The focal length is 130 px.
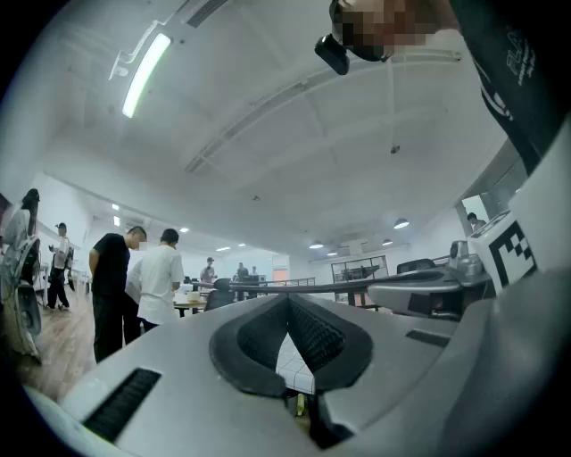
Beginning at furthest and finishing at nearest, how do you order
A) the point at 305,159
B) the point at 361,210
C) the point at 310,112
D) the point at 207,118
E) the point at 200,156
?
1. the point at 361,210
2. the point at 305,159
3. the point at 200,156
4. the point at 310,112
5. the point at 207,118

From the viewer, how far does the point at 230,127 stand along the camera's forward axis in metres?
1.810

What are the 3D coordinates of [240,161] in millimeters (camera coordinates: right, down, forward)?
(-1066, -1525, 2794)

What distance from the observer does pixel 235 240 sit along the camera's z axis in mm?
3650

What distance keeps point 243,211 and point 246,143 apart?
2003 millimetres

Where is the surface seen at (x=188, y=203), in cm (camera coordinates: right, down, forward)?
(-222.4, -55.9, 261.7)

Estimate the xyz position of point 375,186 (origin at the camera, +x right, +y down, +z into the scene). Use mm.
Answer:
(2549, -1184, 3406)

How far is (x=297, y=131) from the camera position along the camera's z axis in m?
2.255

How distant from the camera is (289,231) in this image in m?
5.712

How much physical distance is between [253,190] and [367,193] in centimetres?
338.2

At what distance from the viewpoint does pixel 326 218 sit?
16.152 feet

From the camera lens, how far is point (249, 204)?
4114mm

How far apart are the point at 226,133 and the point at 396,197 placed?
198.32 inches

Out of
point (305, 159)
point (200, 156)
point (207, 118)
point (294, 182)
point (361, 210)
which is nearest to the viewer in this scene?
point (207, 118)

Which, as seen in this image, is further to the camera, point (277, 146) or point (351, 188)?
point (351, 188)

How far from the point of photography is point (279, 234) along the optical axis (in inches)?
206.51

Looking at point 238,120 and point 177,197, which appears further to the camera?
point 177,197

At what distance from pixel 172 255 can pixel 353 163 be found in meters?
3.656

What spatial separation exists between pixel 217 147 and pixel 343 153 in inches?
104.18

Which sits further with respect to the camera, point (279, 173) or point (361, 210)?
point (361, 210)

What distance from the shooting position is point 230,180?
3324mm

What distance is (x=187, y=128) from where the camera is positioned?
1732 millimetres

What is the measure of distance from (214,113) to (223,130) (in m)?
0.324
